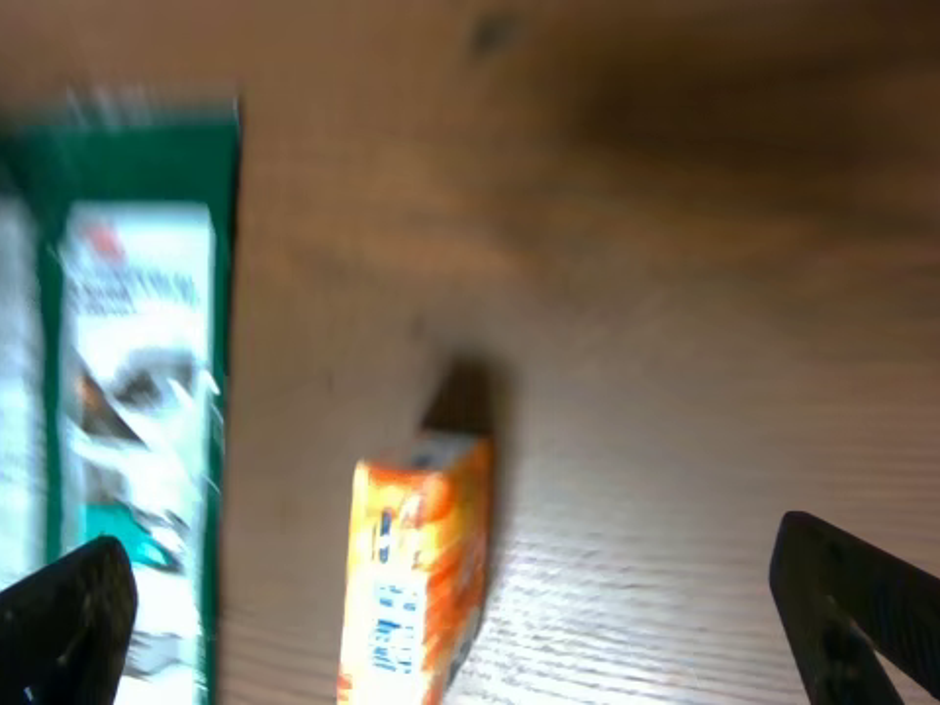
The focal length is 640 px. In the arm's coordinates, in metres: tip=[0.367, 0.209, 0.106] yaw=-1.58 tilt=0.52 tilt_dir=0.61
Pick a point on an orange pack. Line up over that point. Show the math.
Orange pack: at (418, 537)
Spot straight below the gripper: (549, 455)
Error right in the picture: about -0.026 m
Error up in the picture: about -0.013 m
Picture right, in the arm's axes = (cos(yaw), sin(yaw)) = (cos(-1.58), sin(-1.58)) = (-0.009, -1.000)
Picture up, in the arm's axes = (-sin(yaw), cos(yaw)) = (1.000, -0.009)
Move = error right * picture right + error up * picture up = -0.026 * (-0.009, -1.000) + (-0.013) * (1.000, -0.009) = (-0.013, 0.026) m
Goal = tip + move = (0.367, 0.209) + (-0.013, 0.026) = (0.354, 0.235) m
Length of the move = sqrt((-0.013)^2 + 0.026^2) = 0.029 m
Lined up already (within 0.02 m)? 0.029 >= 0.02, so no
